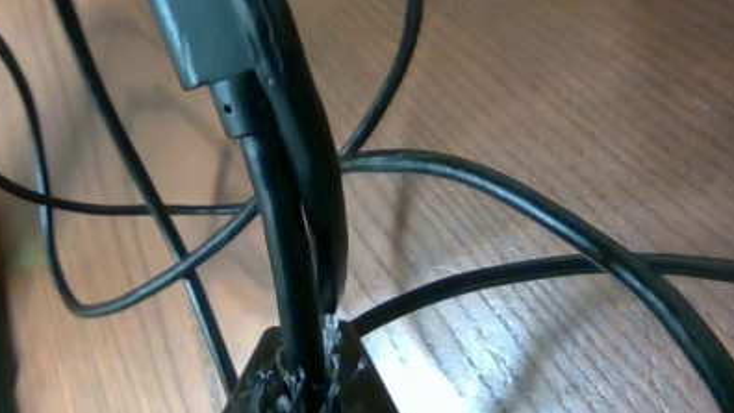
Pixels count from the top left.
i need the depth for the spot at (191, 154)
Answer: 28.9 centimeters
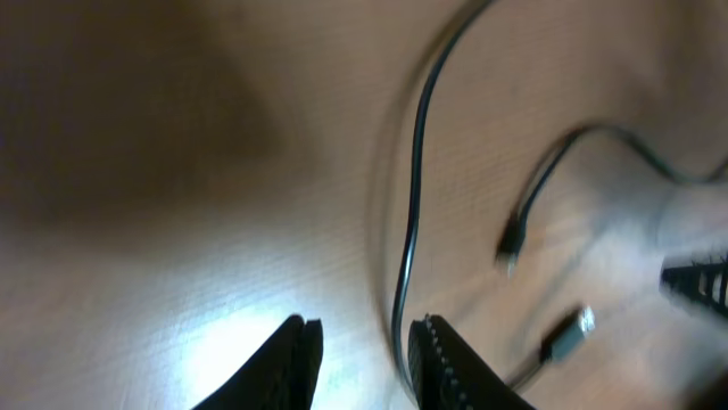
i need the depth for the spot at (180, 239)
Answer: 14.4 centimeters
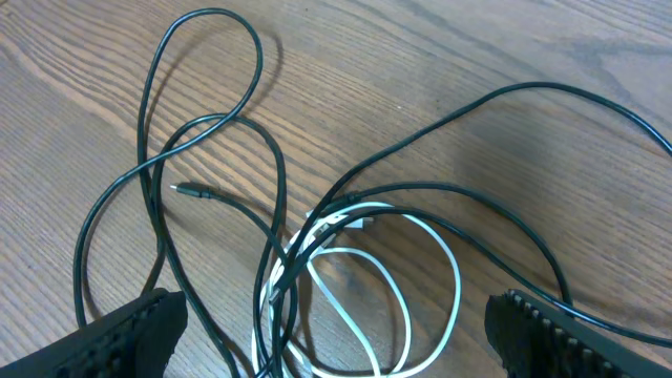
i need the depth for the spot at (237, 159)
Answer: 26.4 centimeters
